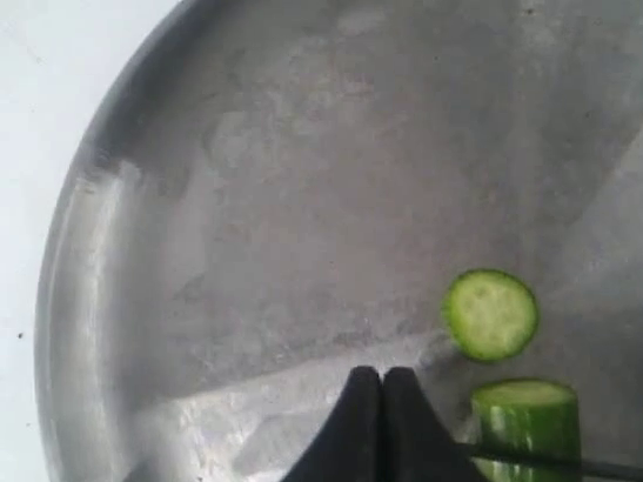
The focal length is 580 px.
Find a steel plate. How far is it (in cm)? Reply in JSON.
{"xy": [294, 167], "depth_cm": 17.8}
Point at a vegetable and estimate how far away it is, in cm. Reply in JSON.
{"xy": [489, 310], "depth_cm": 14.5}
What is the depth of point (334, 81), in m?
0.18
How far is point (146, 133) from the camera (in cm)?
17.5
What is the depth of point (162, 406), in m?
0.16
